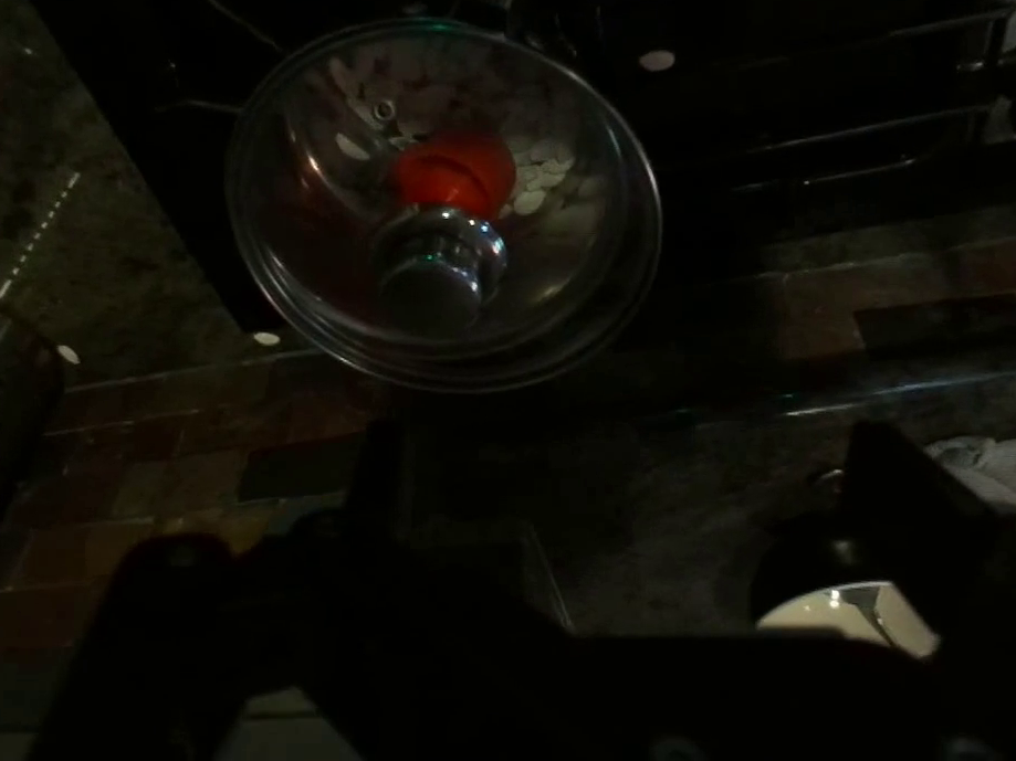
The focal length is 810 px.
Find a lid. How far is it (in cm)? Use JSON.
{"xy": [387, 254], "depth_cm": 33.7}
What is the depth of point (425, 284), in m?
0.33
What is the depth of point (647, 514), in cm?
50.1
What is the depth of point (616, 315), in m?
0.39
